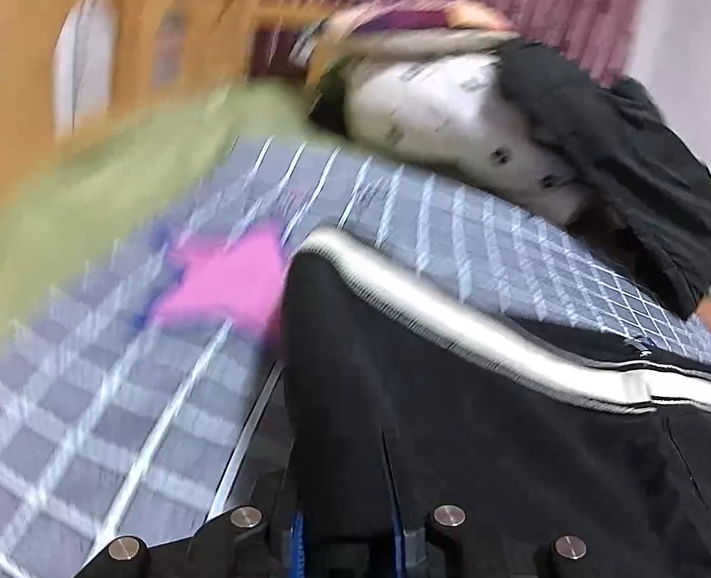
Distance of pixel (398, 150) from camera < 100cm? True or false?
True
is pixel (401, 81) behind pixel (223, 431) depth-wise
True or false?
True
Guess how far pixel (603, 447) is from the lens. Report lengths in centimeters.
21.4cm from the camera.
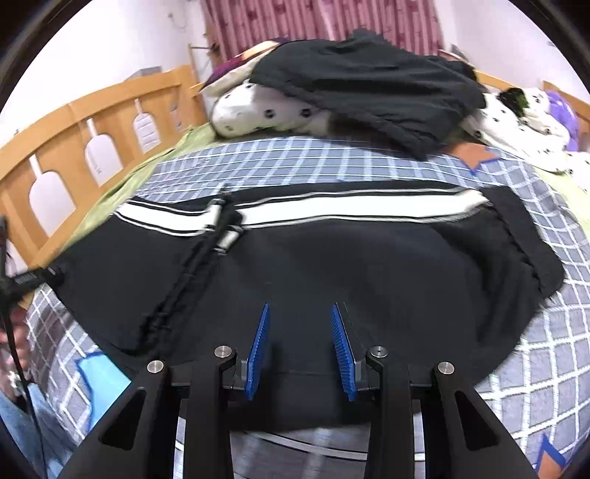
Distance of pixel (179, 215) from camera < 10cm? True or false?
False
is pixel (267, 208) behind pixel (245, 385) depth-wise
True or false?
True
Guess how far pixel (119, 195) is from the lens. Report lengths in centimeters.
51.5cm from the camera.
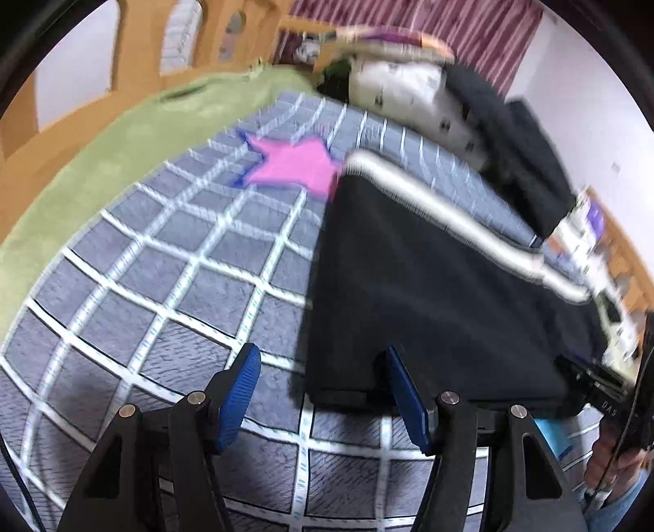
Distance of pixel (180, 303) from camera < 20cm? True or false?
True
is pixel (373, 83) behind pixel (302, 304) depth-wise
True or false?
True
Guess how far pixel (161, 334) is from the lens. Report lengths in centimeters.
9.8cm from the camera.
